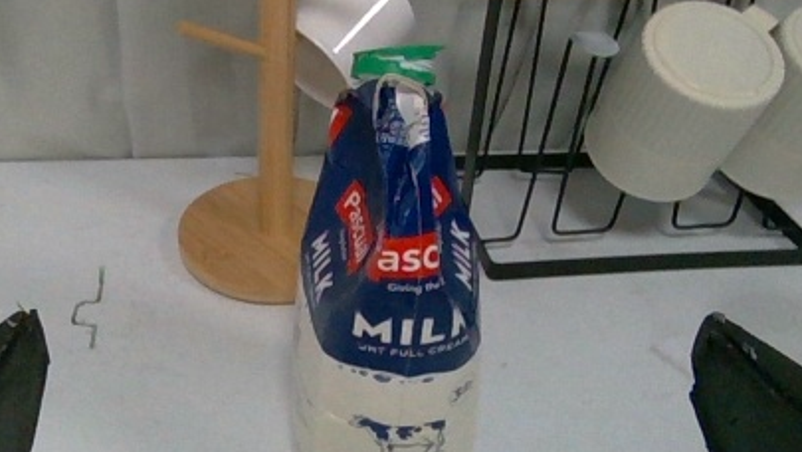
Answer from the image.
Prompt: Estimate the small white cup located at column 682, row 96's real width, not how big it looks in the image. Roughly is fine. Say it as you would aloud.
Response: Seventy-three millimetres.

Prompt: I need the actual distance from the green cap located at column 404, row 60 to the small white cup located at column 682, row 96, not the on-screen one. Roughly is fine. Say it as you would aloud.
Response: Two hundred eight millimetres.

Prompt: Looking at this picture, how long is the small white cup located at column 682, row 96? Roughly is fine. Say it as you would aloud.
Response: One hundred twenty-two millimetres.

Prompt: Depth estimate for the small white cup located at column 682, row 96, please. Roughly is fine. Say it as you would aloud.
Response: Four hundred seven millimetres.

